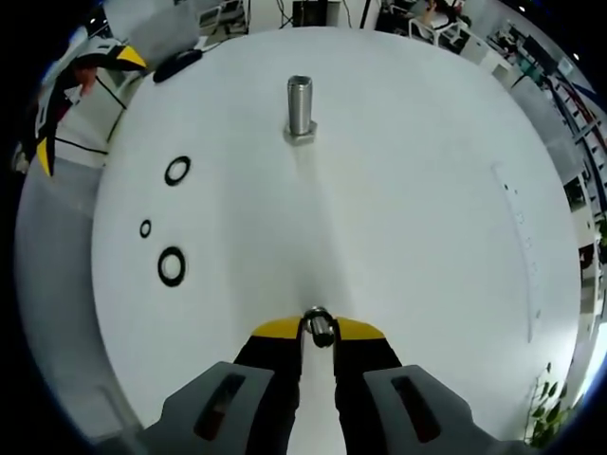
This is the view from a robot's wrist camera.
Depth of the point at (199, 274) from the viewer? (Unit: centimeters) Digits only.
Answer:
14.4
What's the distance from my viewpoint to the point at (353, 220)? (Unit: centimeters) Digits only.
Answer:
16.0
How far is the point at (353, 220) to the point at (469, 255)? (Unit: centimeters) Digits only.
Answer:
13.2
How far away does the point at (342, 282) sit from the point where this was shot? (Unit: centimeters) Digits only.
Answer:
14.8
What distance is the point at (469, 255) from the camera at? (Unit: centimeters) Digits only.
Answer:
15.7
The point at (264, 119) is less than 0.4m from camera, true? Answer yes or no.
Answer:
yes
